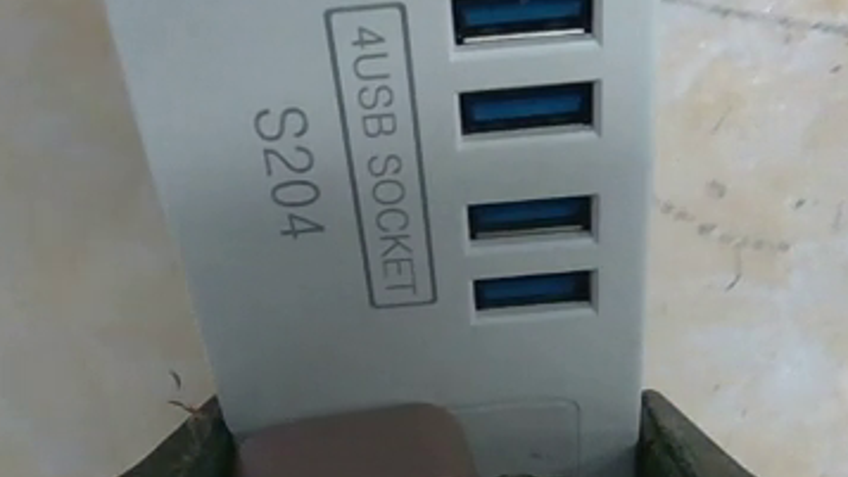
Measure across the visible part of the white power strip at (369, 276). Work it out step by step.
Actual size ≈ 4.6 cm
Edge pixels: (188, 276), (642, 276)
Size in the image = 642 - 188 = 454 px
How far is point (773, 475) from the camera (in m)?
0.21
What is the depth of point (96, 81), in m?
0.18
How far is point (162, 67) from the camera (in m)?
0.09
